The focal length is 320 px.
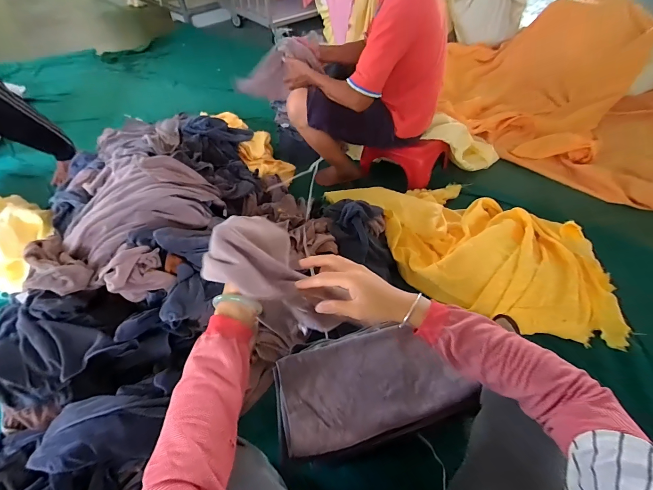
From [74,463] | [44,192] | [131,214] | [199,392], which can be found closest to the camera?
[199,392]

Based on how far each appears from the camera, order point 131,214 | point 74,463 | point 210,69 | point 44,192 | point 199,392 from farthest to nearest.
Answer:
1. point 210,69
2. point 44,192
3. point 131,214
4. point 74,463
5. point 199,392

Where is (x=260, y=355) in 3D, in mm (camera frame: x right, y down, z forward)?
(-174, 290, 833)

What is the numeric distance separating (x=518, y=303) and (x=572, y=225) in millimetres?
328

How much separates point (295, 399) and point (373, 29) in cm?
92.1

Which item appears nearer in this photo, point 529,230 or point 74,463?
point 74,463

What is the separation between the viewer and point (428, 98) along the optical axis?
1.032 meters

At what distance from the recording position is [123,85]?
1989 millimetres

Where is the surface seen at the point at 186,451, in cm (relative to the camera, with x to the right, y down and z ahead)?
(-13.7, 20.2, 30.9)

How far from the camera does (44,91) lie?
2.011 meters

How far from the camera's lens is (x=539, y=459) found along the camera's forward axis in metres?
0.409

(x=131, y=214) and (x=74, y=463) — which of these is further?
(x=131, y=214)

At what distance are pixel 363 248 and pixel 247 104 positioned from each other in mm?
1282

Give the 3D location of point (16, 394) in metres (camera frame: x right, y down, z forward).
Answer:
(-0.670, 0.324, 0.682)

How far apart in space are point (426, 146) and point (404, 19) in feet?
1.394

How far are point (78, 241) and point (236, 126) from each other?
33.92 inches

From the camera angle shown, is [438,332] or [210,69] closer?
[438,332]

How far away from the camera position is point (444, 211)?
1118 mm

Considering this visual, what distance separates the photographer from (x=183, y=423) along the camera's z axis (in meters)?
0.323

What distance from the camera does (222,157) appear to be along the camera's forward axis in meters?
1.233

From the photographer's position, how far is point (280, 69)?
3.540 ft

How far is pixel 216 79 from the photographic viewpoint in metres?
1.984

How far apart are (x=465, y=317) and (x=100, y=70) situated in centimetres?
271.4
